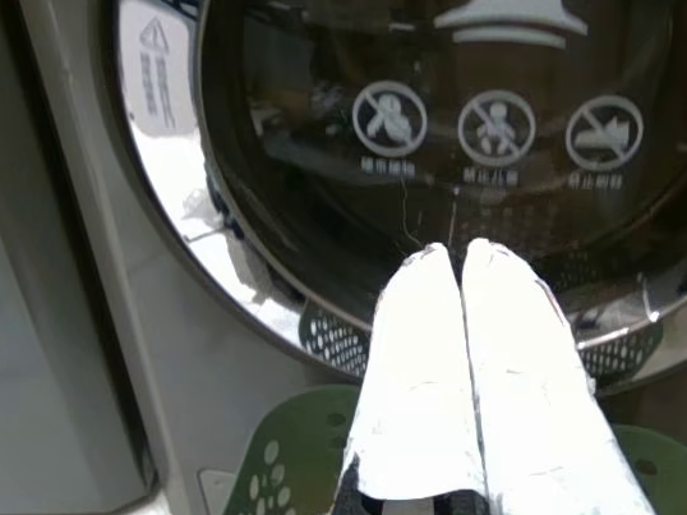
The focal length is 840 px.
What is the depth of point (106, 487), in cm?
94.6
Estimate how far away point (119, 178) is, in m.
0.640
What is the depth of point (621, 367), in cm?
69.0
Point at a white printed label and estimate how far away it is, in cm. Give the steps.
Location: (151, 28)
Edges: (151, 5), (162, 136)
Apparent size = sqrt((162 - 151)^2 + (136 - 5)^2) = 131 px
Physical size: about 9.1 cm
Depth = focal length * physical size / apparent size = 840 * 9.1 / 131 = 58.4 cm
